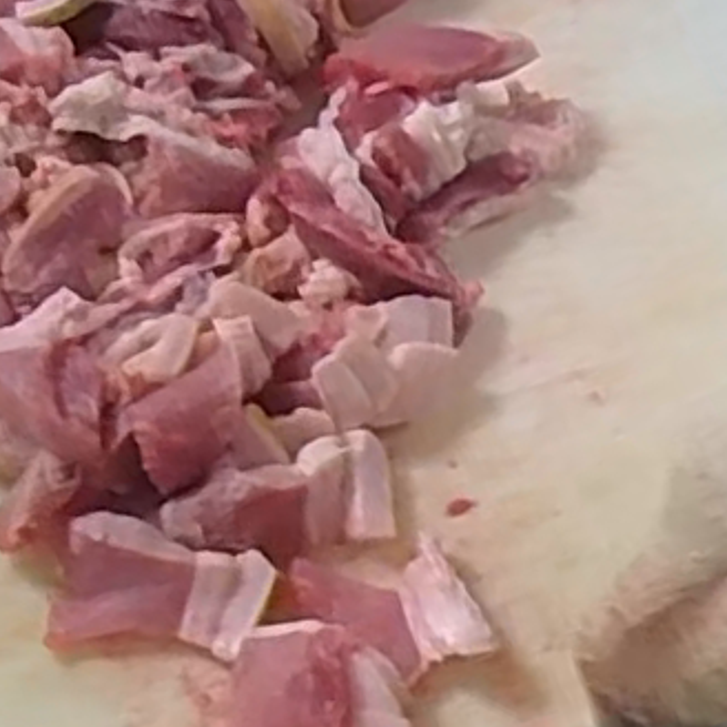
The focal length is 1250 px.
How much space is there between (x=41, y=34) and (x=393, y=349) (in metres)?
0.22

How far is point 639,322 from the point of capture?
532mm

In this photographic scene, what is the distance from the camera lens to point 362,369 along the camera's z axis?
47.1 cm

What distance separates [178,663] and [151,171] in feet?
0.67

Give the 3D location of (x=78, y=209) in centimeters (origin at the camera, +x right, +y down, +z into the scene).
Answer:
(-11.3, -6.1, 48.6)

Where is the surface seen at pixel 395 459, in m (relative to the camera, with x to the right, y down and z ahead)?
(0.011, 0.036, 0.480)

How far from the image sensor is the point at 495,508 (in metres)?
0.47

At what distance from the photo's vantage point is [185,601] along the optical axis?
1.397 ft

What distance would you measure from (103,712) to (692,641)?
0.725ft

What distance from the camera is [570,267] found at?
0.55 metres

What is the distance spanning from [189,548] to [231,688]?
0.05 m

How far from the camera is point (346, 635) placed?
409mm

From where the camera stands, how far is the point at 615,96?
61.2 cm

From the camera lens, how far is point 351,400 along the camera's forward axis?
0.47m

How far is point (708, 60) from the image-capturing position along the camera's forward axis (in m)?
0.63

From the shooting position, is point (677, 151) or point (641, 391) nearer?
point (641, 391)

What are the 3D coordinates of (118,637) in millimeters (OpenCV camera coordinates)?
(-84, 93, 426)

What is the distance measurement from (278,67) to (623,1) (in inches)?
7.58

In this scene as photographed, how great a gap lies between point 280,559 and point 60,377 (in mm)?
101

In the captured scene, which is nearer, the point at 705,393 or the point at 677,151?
the point at 705,393
